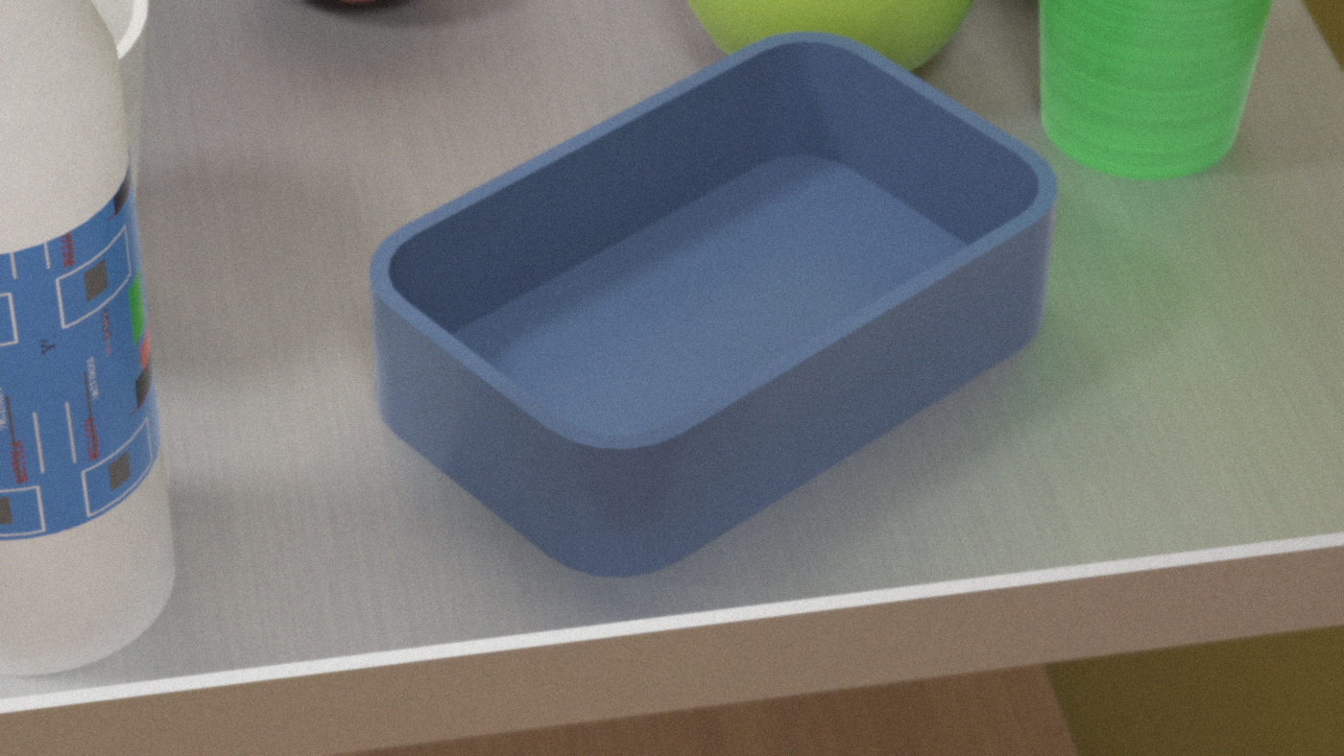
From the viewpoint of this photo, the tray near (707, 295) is 83.3 cm away.
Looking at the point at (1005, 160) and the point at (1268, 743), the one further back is the point at (1268, 743).
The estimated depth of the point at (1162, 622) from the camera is 78.2 cm.
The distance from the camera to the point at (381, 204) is 86.3 cm.
